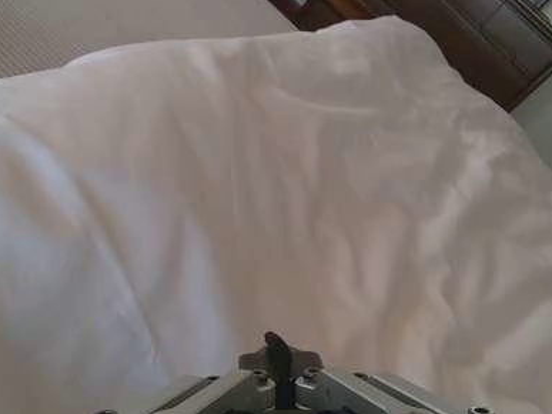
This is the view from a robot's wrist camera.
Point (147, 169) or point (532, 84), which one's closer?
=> Point (147, 169) is the nearer one.
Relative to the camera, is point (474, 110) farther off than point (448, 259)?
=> Yes.
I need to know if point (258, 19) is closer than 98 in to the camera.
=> Yes.
